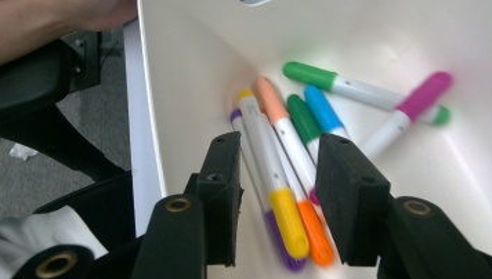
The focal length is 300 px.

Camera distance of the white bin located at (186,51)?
0.184 meters

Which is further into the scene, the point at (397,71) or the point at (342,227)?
the point at (397,71)

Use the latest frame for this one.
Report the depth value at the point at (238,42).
0.230 meters

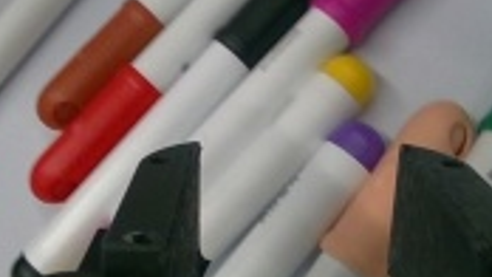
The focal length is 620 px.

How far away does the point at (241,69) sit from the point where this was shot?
0.175 meters

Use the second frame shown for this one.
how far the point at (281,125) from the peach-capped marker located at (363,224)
0.035 meters

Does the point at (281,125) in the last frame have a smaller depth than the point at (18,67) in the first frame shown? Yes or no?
yes

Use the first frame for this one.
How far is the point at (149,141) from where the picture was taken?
0.290 meters

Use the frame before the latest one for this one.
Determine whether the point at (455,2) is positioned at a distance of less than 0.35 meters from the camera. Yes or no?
yes

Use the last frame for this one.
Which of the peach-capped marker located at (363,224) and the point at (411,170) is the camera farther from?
the peach-capped marker located at (363,224)

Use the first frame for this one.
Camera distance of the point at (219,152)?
0.091 meters

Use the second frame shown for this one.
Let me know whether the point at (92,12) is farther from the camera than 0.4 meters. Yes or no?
no

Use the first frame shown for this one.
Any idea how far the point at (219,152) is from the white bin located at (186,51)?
0.113 meters

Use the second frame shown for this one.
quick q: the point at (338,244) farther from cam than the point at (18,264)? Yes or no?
no

